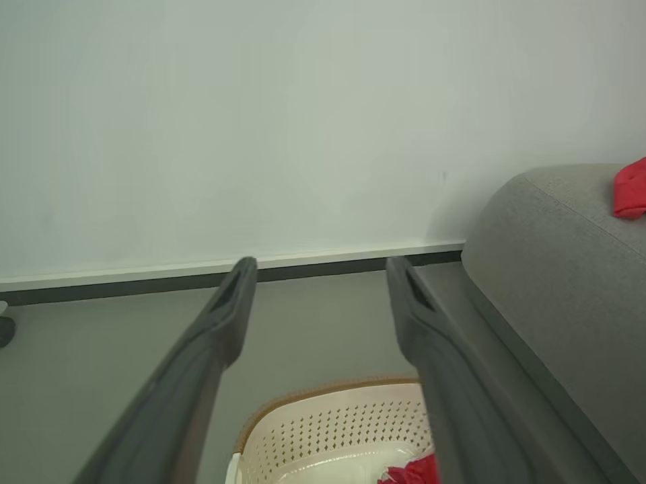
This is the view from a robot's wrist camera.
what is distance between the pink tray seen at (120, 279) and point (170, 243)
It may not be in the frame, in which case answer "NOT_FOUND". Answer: NOT_FOUND
distance from camera to the seat seen at (628, 303)? It may not be in the frame, in which case answer "NOT_FOUND". Answer: ~0.400 m
Any idea how far point (637, 411) is from the basket seen at (332, 429)? It may not be in the frame, in which case answer "NOT_FOUND". Answer: ~0.387 m
